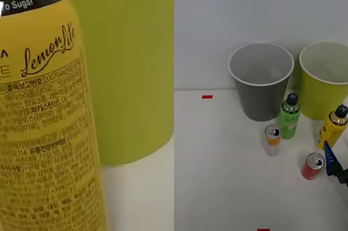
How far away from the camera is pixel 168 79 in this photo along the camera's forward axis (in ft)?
0.964

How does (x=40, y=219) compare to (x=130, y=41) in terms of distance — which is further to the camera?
(x=130, y=41)

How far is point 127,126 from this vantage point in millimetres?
286

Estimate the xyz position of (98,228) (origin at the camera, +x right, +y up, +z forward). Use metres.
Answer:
(0.005, -0.058, 0.183)

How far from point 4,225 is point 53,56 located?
9.0 cm

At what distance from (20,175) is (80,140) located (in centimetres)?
3.0

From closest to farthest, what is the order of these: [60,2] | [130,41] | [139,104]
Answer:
[60,2], [130,41], [139,104]

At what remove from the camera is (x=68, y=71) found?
13.7 cm

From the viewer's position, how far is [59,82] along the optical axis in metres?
0.134

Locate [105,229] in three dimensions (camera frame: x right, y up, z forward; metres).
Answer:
(0.010, -0.061, 0.193)

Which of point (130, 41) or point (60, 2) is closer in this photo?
point (60, 2)

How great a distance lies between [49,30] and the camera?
125 mm

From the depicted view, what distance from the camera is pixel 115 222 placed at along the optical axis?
0.814ft

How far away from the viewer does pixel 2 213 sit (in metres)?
0.164

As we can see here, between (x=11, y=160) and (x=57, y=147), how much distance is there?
2.0 centimetres

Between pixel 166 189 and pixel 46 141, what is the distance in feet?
0.515

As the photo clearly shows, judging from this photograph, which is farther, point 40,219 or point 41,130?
point 40,219

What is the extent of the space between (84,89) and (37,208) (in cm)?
5.7

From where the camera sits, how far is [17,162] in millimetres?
143

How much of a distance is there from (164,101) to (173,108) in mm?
28

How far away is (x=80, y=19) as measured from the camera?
0.231 metres

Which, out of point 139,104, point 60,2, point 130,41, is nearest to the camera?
point 60,2

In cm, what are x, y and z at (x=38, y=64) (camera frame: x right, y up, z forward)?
(-1.9, 2.0, 12.6)
